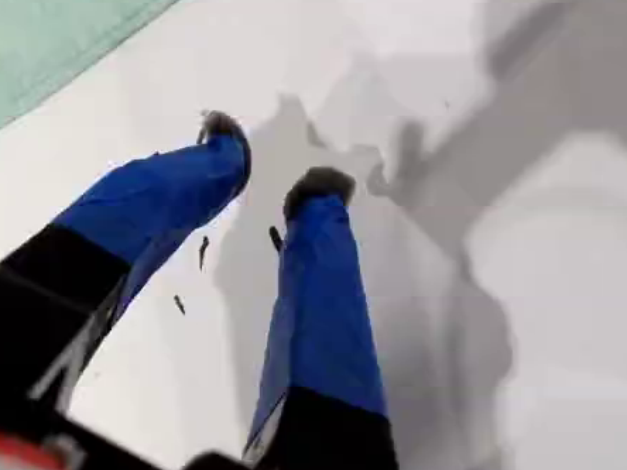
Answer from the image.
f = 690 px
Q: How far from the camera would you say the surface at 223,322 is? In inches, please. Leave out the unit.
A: 8.8
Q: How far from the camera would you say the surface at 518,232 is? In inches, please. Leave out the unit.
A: 7.0
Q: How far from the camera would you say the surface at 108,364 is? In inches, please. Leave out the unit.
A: 9.7
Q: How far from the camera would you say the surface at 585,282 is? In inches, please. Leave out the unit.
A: 6.8
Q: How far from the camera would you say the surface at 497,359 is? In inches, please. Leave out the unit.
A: 7.3
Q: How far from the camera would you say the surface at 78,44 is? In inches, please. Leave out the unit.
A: 9.0
